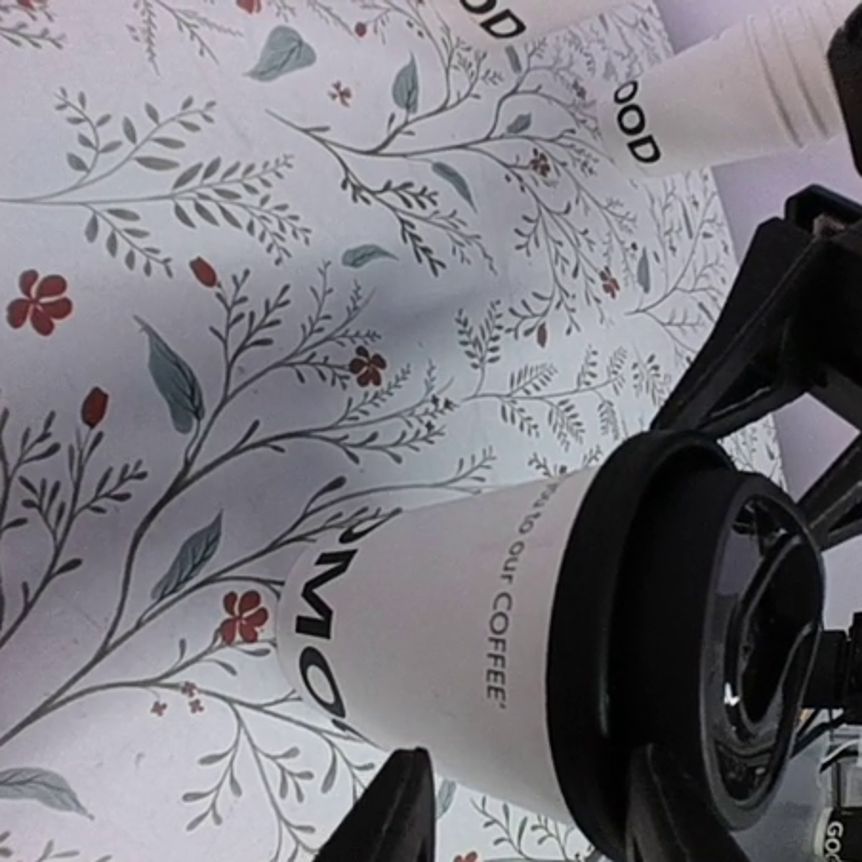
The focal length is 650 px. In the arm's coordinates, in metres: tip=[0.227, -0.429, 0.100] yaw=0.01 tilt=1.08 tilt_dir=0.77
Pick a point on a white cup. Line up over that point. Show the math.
White cup: pixel (748, 94)
Spot straight below the gripper: (530, 777)
Offset right in the image: about 0.191 m
Offset up in the image: about 0.277 m
Image right, in the arm's axes = (cos(yaw), sin(yaw)) = (cos(0.01), sin(0.01)) = (1.000, 0.010)
Image up, in the arm's axes = (-sin(yaw), cos(yaw)) = (-0.010, 1.000)
Move = offset right * image right + offset up * image up = 0.191 * (1.000, 0.010) + 0.277 * (-0.010, 1.000) = (0.188, 0.279) m
New position = tip + move = (0.227, -0.429) + (0.188, 0.279) = (0.415, -0.150) m
Length of the move = sqrt(0.188^2 + 0.279^2) = 0.336 m
Lined up to begin with (within 0.02 m)? 0.336 >= 0.02, so no
